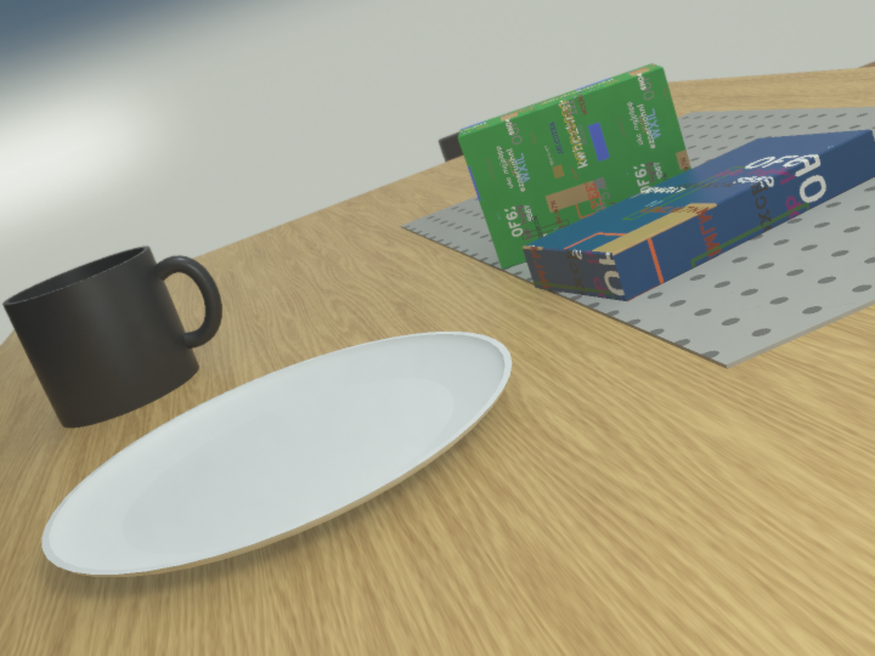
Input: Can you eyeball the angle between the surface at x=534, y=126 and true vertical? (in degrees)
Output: approximately 0 degrees
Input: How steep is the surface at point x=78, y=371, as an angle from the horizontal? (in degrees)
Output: approximately 89 degrees
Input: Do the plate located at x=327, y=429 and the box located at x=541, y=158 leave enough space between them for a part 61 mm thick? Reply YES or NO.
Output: YES
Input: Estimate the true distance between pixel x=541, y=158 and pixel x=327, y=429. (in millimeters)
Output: approximately 221 mm
